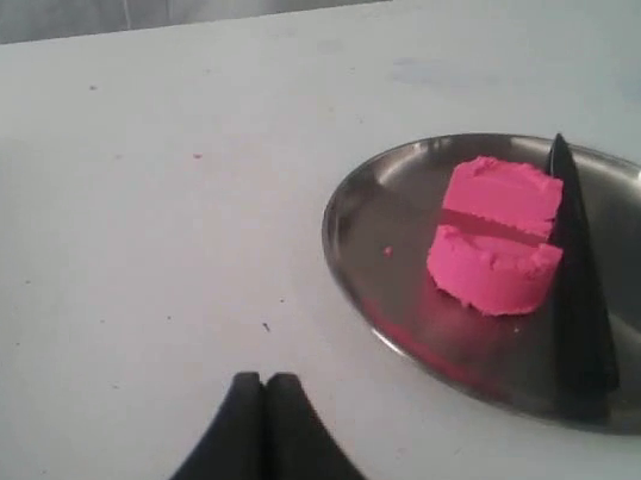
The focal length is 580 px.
In terms of distance to the camera, between the plate at 379,214 and the knife at 580,299 the larger belongs to the plate.
For the dough at 489,272, the width is 0.043 metres.
